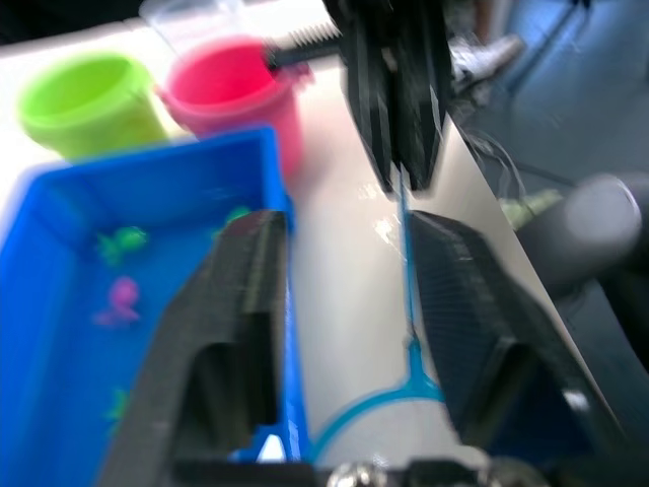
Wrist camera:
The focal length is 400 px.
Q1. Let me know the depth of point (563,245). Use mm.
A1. Depth: 374mm.

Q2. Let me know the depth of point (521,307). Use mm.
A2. Depth: 63mm.

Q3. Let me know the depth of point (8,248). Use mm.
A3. Depth: 252mm.

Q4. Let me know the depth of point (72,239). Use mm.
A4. Depth: 311mm.

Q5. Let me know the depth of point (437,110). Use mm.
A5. Depth: 115mm.

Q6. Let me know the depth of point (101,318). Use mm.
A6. Depth: 287mm.

